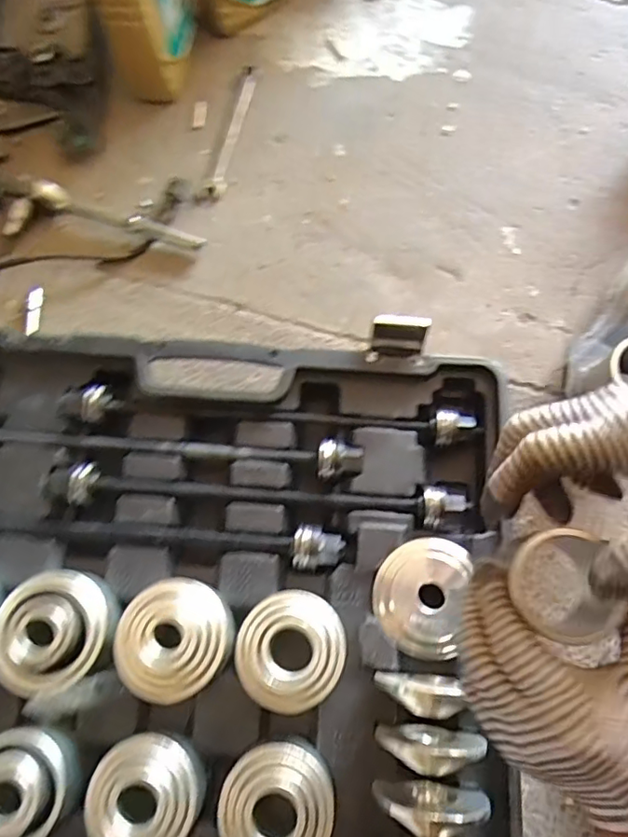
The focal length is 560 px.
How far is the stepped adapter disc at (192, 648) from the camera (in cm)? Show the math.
Edges: (171, 578), (171, 705)
True size parallel to the image plane ~ 9.2 cm
Apparent size = 705 - 578 = 127 px
Depth = focal length * true size / apparent size = 560 * 9.2 / 127 = 40.6 cm
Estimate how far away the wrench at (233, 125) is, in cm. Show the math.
Edges: (254, 68), (211, 198)
True size parallel to the image plane ~ 15.4 cm
Apparent size = sqrt((254 - 211)**2 + (198 - 68)**2) = 137 px
Depth = focal length * true size / apparent size = 560 * 15.4 / 137 = 62.9 cm
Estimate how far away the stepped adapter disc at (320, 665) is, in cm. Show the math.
Edges: (290, 590), (290, 716)
True size parallel to the image plane ~ 9.2 cm
Apparent size = 716 - 590 = 126 px
Depth = focal length * true size / apparent size = 560 * 9.2 / 126 = 40.9 cm
